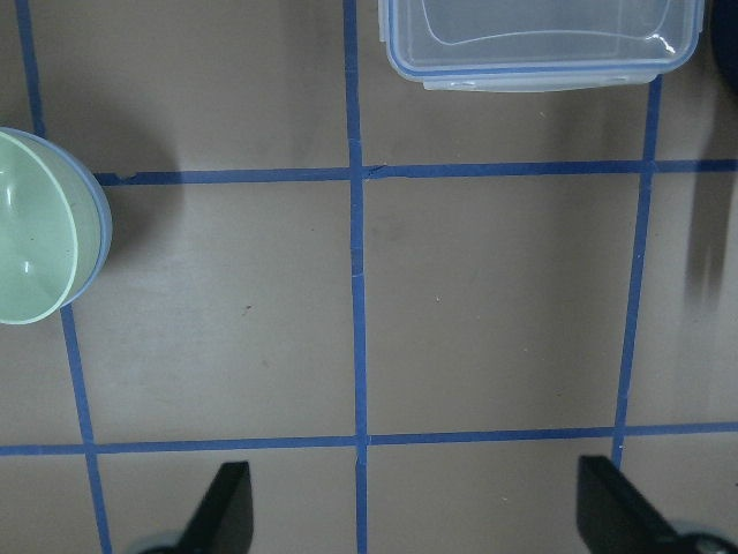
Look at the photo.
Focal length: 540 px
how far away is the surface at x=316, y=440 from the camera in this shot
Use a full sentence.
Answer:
Seen from the camera, the surface at x=316, y=440 lies at a depth of 48.8 cm.
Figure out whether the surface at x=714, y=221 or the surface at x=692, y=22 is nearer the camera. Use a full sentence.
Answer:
For the surface at x=692, y=22 versus the surface at x=714, y=221, closer to the camera is the surface at x=692, y=22.
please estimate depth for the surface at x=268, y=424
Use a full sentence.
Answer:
The surface at x=268, y=424 has a depth from the camera of 48.3 cm.
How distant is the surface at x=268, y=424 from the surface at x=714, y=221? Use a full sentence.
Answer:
The vector from the surface at x=714, y=221 to the surface at x=268, y=424 has a length of 42.2 cm.
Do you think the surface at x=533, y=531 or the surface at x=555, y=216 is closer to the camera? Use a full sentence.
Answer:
In this photo, of the surface at x=533, y=531 and the surface at x=555, y=216, the one closer to the camera is the surface at x=555, y=216.
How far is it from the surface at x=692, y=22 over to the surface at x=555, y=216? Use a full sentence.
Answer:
distance from the surface at x=692, y=22 to the surface at x=555, y=216 is roughly 16.2 cm
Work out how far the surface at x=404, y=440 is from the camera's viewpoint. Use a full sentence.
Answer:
The surface at x=404, y=440 is at a depth of 49.0 cm.
